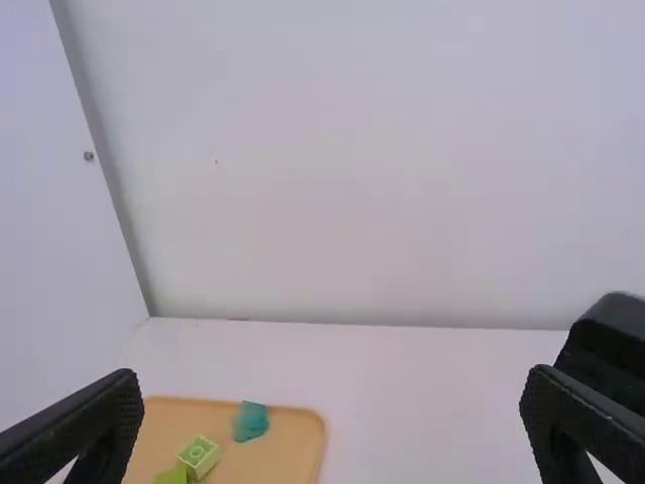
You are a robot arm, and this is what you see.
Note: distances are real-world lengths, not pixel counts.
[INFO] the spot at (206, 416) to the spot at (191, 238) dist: 30.8 centimetres
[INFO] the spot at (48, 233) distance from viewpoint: 53.1 centimetres
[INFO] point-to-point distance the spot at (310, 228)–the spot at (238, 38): 28.8 centimetres
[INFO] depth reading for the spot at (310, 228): 62.9 centimetres
